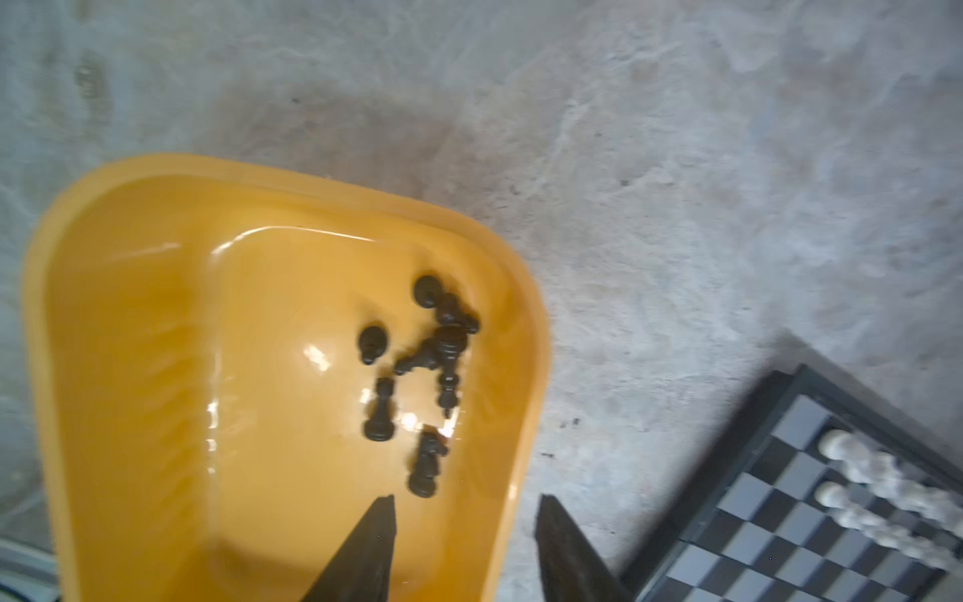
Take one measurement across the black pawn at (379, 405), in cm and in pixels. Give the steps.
Physical size: about 3.3 cm
Opposite edges: (379, 379), (379, 441)
Size in the image = 441 - 379 = 62 px
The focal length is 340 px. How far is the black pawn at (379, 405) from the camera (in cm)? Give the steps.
Distance = focal length * physical size / size in the image = 340 * 3.3 / 62 = 18.1 cm
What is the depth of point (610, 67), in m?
0.159
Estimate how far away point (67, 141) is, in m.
0.141
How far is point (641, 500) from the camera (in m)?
0.231
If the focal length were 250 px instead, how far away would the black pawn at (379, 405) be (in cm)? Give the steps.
Distance = focal length * physical size / size in the image = 250 * 3.3 / 62 = 13.3 cm
